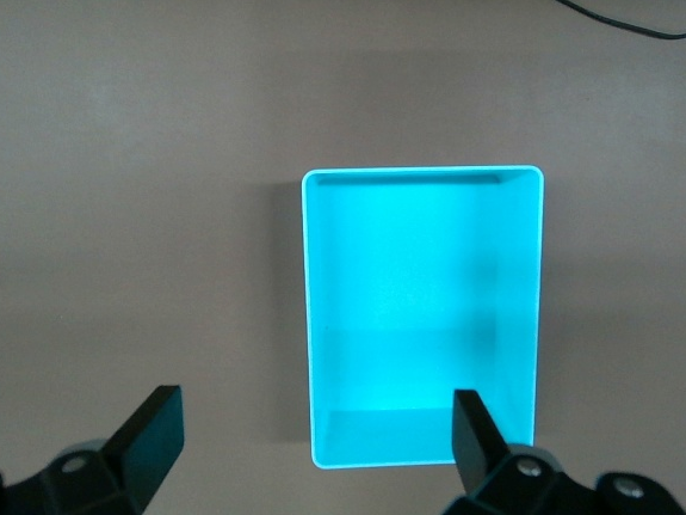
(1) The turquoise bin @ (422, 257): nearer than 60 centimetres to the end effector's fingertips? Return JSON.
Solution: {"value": true}
